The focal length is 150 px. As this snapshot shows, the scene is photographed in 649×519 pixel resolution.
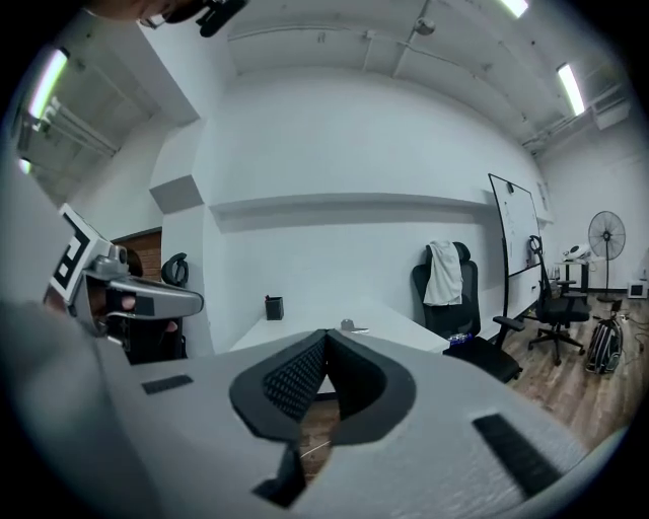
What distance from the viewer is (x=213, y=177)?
82.0 cm

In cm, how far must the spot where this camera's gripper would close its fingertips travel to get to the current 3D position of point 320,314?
85.3

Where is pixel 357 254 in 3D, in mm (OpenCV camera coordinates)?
(215, -11, 1023)

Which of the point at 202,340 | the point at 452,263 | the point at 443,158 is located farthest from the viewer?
the point at 443,158

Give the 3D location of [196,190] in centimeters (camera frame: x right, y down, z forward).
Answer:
(-77.1, -39.7, 70.8)

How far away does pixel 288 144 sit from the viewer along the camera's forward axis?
86.7cm

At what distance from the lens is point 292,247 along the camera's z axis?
99.7 centimetres

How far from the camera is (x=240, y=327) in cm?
94.4

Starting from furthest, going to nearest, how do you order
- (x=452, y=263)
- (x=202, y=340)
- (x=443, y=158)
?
(x=443, y=158) → (x=452, y=263) → (x=202, y=340)

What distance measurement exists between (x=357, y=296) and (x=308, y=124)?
126.9cm

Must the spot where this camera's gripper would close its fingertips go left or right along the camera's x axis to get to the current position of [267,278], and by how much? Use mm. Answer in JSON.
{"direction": "left", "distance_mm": 382}

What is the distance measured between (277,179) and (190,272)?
78.1 centimetres

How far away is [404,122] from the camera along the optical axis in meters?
0.96

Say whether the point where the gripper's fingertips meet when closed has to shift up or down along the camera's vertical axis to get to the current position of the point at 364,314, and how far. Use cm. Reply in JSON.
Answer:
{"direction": "down", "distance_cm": 28.1}

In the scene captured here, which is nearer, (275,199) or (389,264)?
(275,199)

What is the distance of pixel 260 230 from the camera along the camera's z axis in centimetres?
98.8

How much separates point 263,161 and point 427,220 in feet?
4.19

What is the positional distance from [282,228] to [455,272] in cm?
121.2

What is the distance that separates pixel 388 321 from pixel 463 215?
1.28 meters

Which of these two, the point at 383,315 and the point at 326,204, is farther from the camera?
the point at 326,204

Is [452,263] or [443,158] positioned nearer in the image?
[452,263]

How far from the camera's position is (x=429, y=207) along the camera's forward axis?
3.568ft

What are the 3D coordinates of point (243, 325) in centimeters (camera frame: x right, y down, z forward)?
(-57.5, 48.8, 94.7)

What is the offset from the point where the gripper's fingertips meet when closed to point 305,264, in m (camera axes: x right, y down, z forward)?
(-0.125, -0.004, 0.890)

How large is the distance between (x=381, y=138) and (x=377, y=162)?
249 millimetres

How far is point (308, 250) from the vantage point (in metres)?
1.00

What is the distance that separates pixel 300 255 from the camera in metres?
1.00
